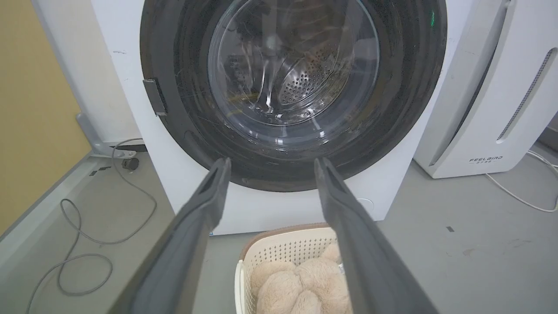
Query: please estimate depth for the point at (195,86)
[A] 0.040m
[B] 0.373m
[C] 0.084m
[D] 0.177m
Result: [B]
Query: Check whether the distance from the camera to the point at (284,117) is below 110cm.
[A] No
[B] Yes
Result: [B]
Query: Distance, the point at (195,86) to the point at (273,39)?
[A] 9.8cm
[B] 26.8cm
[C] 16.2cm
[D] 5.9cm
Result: [C]
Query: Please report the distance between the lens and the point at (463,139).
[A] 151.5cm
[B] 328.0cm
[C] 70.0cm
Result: [C]
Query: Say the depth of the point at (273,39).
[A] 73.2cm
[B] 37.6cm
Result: [B]
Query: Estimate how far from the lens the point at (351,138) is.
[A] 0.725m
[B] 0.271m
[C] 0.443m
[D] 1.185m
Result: [C]
